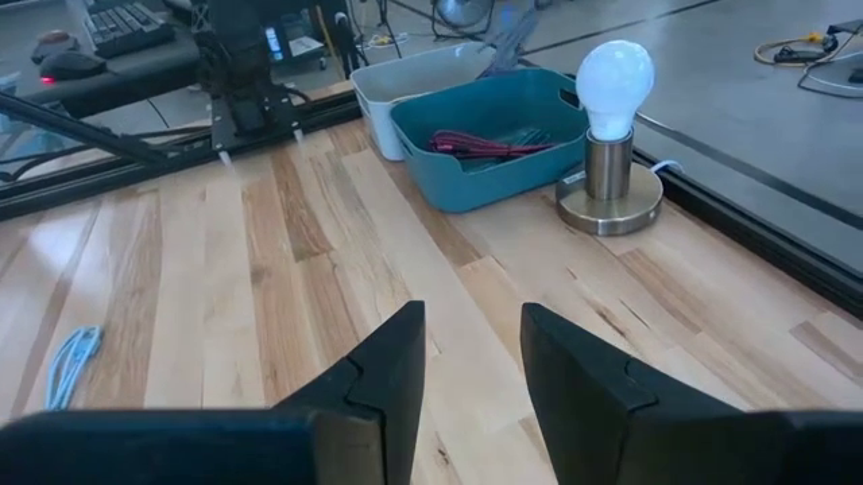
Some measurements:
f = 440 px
Projected onto the approach axis, the distance from the fingertips to the white bulb at column 615, row 72 comes to 0.26 meters.
Aligning the TCP with the white bulb at column 615, row 72 requires a shift to the right.
